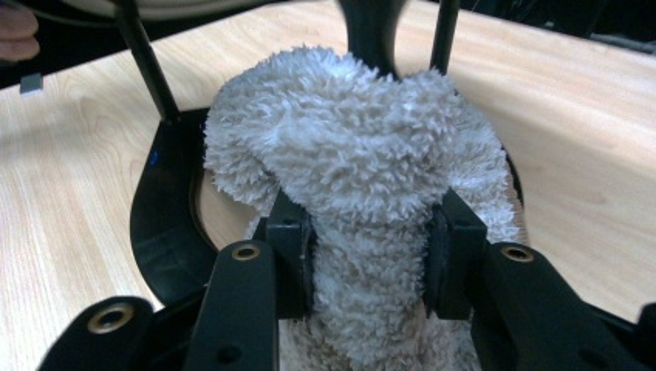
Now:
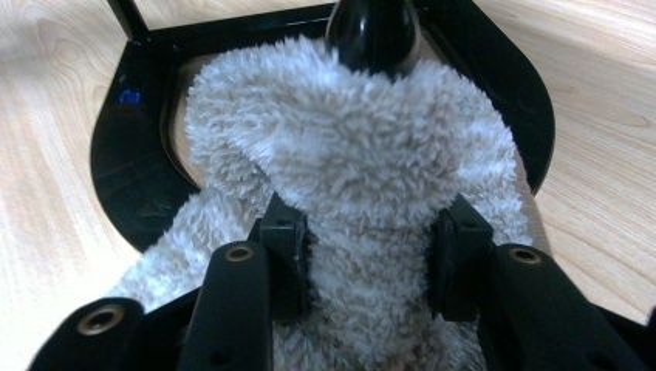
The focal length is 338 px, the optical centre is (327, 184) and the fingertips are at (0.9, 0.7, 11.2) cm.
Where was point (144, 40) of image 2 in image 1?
[175, 120]
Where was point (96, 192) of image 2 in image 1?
[135, 258]
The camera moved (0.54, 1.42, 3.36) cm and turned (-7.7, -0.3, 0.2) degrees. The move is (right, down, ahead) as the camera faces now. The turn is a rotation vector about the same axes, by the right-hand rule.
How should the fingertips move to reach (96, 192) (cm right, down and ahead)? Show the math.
Same point in image 1: (135, 258)
Lens distortion: small
Without the rotation = (135, 258) rotated by (7.7, 0.3, -0.2) degrees = (141, 212)
Parallax in x = 141 - 96 = 45 px
Pixels from centre = 141 - 327 = -186 px
Depth = (focal length * move right - pixels from centre * move ahead) / parallax = (338 * 0.54 - (-186) * 3.36) / 45 = (182.52 - (-624.96)) / 45 = 807.48 / 45 = 17.9 cm
Right of the camera = (x - centre x) * depth / focal length = (96 - 327) * 17.9 / 338 = -12.2 cm
Down from the camera = (y - centre y) * depth / focal length = (192 - 184) * 17.9 / 338 = 0.4 cm
Offset = (right, down, depth) - fingertips = (-12.2, 0.4, 17.9) - (0.9, 0.7, 11.2) = (-13.1, -0.3, 6.7) cm
Between the fingers? no
